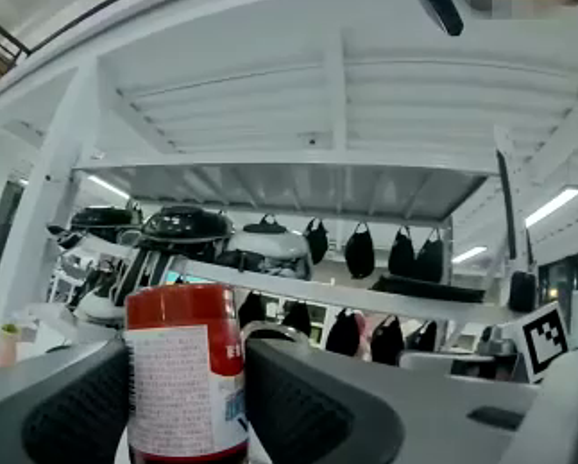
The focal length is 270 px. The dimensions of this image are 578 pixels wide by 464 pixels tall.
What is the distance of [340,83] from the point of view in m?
1.606

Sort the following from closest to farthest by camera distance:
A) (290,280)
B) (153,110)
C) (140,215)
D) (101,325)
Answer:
(290,280) → (101,325) → (140,215) → (153,110)

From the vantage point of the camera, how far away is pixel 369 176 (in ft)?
3.134

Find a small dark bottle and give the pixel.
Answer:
[185, 414]

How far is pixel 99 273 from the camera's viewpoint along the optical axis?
4.679 feet

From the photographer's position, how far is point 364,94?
6.406 feet

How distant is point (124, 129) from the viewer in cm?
234.9

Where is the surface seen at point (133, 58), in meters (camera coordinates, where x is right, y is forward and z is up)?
(-0.909, 1.307, 1.124)

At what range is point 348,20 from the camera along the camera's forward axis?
1.145 m

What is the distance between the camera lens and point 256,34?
1.254 meters

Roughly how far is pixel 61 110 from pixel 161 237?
4.123 feet

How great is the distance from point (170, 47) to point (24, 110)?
200.4cm

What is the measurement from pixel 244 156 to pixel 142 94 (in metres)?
1.798

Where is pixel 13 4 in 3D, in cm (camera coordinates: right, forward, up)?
(-524.8, 248.4, 493.1)

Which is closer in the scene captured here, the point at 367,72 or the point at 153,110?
the point at 367,72

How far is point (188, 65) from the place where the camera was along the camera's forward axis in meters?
1.681

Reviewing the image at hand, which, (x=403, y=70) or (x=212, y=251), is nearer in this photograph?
(x=212, y=251)

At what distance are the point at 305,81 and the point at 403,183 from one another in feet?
4.238
